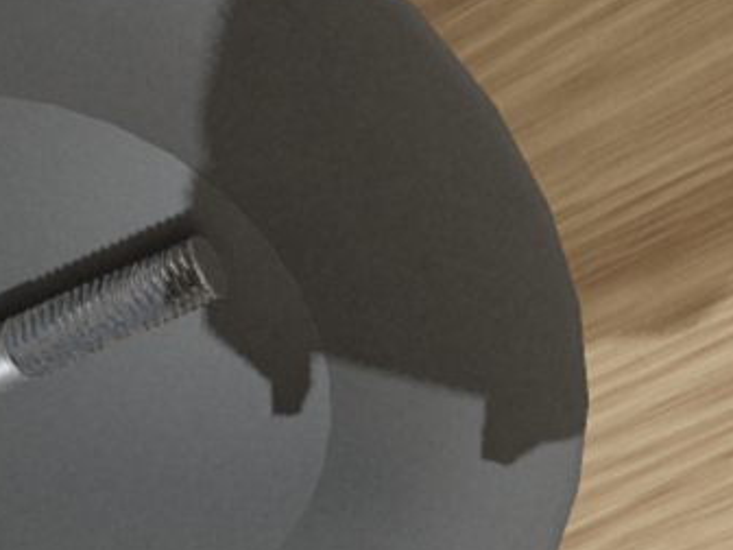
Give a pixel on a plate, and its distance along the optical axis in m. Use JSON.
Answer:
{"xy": [103, 129], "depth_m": 0.139}

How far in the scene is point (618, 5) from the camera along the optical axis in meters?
0.136

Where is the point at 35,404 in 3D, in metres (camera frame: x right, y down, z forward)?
(-0.065, 0.025, 0.162)

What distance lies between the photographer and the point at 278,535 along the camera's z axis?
0.579 ft

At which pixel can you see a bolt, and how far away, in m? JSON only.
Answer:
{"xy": [88, 319], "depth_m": 0.138}

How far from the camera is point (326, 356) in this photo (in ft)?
0.519

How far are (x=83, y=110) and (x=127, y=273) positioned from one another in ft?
0.093

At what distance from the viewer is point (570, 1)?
136 mm

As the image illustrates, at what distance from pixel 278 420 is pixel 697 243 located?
0.087 metres

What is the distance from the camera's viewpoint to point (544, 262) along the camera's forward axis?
13.5cm

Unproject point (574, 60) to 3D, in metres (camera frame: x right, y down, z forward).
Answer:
(0.035, -0.036, 0.140)

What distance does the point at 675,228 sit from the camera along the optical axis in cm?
15.3

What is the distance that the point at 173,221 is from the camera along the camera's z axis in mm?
146

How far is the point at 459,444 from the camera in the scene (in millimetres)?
157
